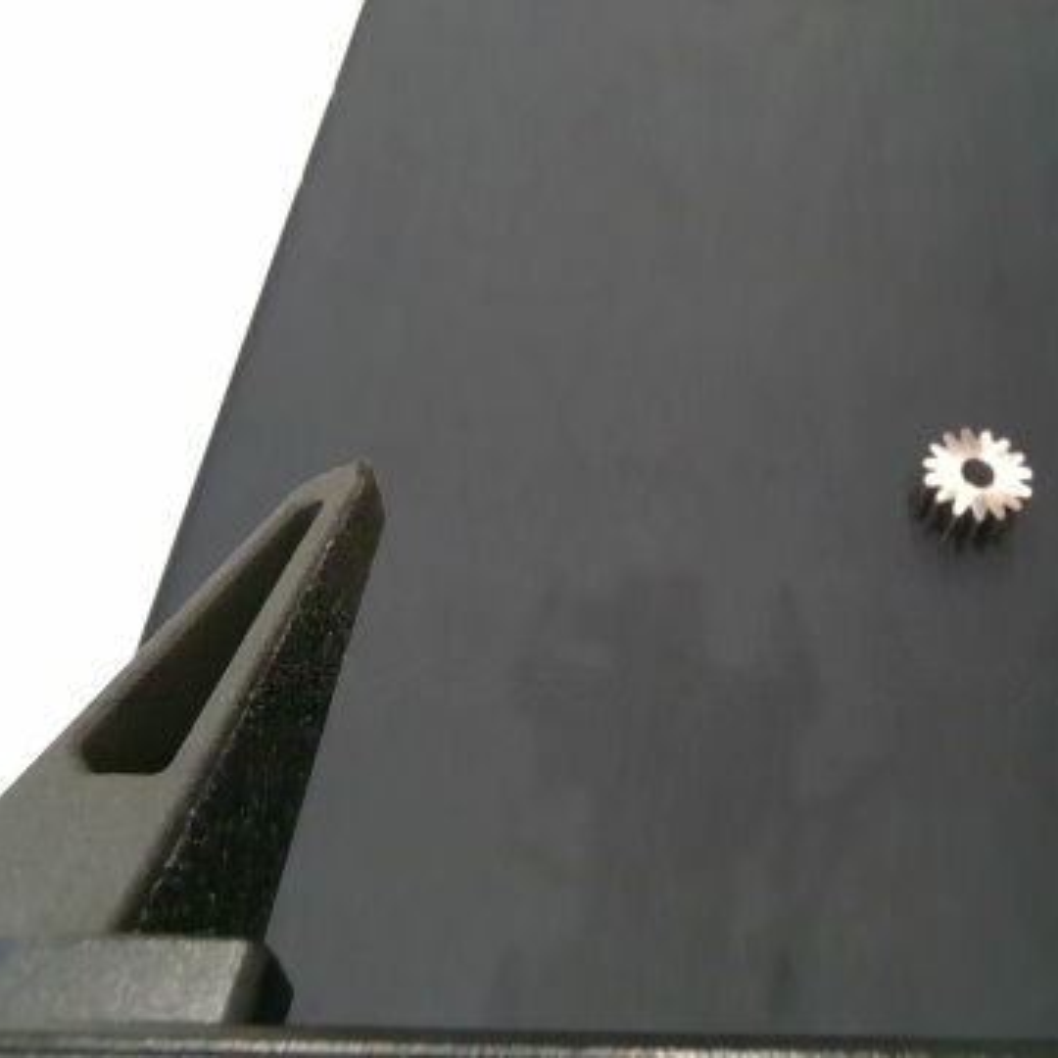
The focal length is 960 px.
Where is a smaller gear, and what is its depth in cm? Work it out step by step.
Location: (980, 474)
Edges: (964, 537), (987, 431)
Size in pixels = sqrt((987 - 964)**2 + (537 - 431)**2) = 108 px
Real size ~ 5.3 cm
Depth = focal length * real size / size in pixels = 960 * 5.3 / 108 = 47.1 cm
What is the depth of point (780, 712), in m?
0.416
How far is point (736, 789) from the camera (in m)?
0.399
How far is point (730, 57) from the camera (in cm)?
64.3
